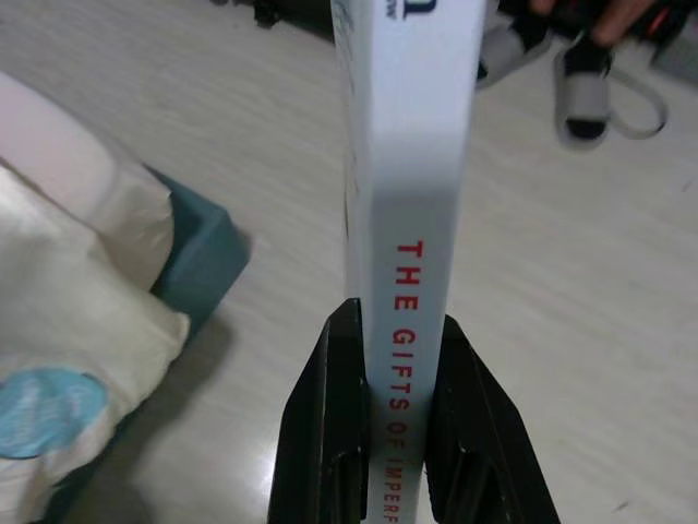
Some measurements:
> How far away from the viewer does the floor located at (612, 305) sit? Round it. Tell me briefly.
It's roughly 79 cm from the lens.
> How far away from the viewer does the white book located at (408, 163) sit? Round it. Tell me briefly.
It's roughly 6 cm from the lens.
> How far away from the viewer does the point at (369, 193) sit? Round it. Tell me briefly.
It's roughly 6 cm from the lens.
> How far away from the viewer does the point at (146, 384) sit? Round it. Tell me briefly.
It's roughly 43 cm from the lens.
> How far away from the viewer does the point at (589, 105) sit? Round it. Tell me briefly.
It's roughly 85 cm from the lens.
> How far away from the viewer does the point at (22, 201) sit? Round it. Tell me briefly.
It's roughly 36 cm from the lens.
> Pick the nearer of the point at (159, 185) and the point at (112, 225). Tell me briefly.
The point at (112, 225) sits closer.
